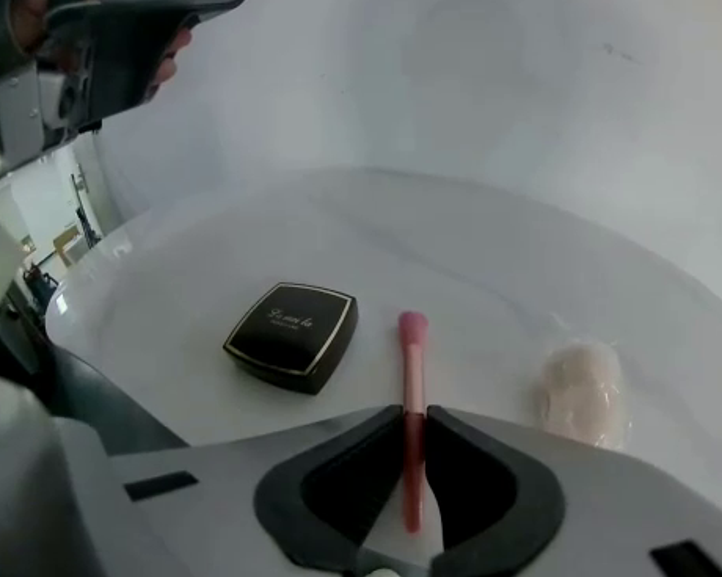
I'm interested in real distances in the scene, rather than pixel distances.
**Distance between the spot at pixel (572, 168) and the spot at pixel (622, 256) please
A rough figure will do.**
8 in.

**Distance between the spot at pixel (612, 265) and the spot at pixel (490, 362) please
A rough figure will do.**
12 in.

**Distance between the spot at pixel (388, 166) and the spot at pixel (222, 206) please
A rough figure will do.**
14 in.

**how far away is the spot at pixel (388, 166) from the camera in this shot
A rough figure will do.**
20 in.

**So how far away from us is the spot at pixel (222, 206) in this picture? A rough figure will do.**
18 in.

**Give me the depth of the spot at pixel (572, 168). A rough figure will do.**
13 in.

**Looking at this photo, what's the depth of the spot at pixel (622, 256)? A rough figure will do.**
10 in.

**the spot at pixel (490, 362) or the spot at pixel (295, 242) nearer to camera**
The spot at pixel (490, 362).

